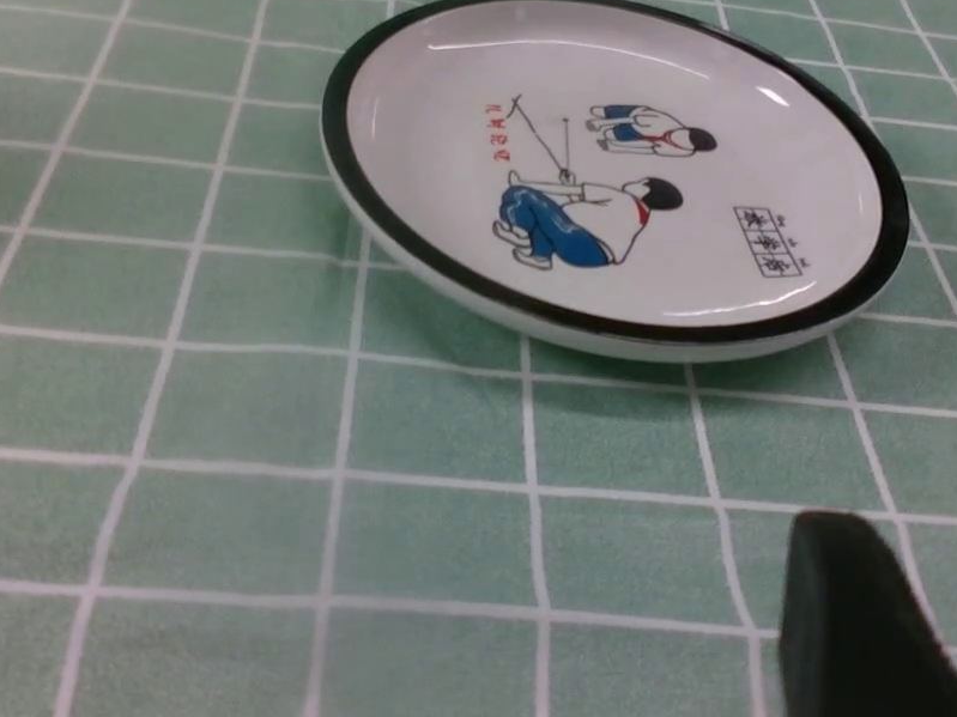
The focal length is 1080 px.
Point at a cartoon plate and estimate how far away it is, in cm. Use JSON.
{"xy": [600, 71], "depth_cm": 41.1}
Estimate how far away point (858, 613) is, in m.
0.090
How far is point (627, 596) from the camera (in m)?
0.256
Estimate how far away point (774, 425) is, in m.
0.305
